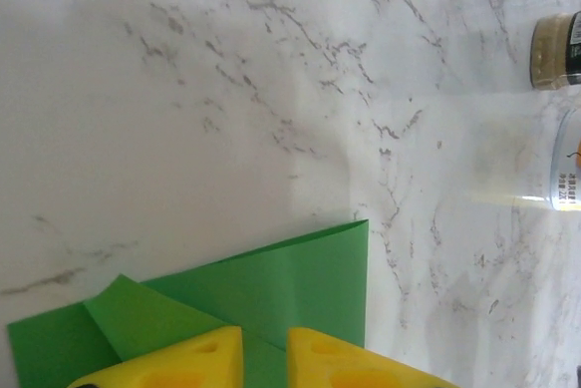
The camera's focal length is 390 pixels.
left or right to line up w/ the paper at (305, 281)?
Right.

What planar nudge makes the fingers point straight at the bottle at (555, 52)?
0.149 meters to the right and 0.052 meters up.

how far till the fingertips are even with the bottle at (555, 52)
Approx. 0.152 meters.

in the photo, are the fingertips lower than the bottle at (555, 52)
Yes.

